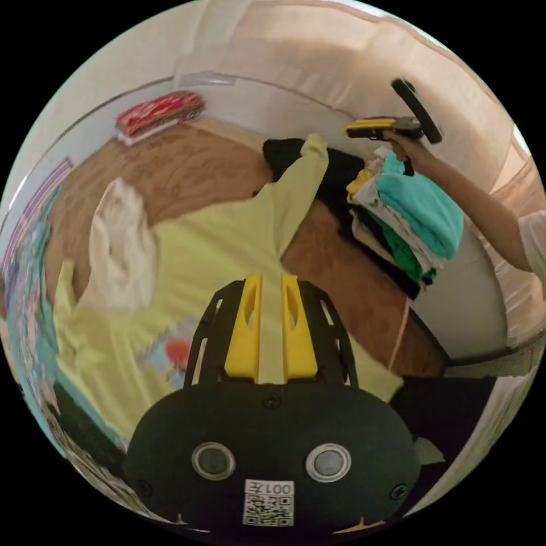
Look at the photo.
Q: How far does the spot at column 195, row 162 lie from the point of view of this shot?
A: around 52.9 centimetres
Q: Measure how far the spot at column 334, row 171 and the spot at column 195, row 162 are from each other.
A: around 56.4 centimetres
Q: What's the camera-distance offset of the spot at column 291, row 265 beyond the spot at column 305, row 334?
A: around 34.1 centimetres
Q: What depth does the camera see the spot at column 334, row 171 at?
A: around 45.8 centimetres
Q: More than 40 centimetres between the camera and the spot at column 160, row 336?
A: nope
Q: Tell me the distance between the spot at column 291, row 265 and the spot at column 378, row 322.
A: around 30.1 centimetres
